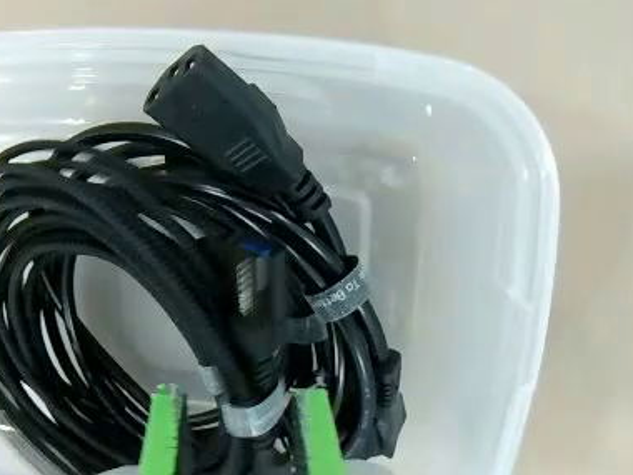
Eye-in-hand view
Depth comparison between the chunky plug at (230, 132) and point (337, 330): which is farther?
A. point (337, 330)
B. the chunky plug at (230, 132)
A

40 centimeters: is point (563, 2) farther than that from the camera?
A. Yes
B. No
B

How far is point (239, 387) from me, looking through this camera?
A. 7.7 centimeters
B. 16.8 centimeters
B

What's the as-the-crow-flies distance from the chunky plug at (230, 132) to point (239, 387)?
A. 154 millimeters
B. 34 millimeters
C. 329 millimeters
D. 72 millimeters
D

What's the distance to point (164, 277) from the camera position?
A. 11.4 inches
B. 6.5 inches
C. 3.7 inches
B

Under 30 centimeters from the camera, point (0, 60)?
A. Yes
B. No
A

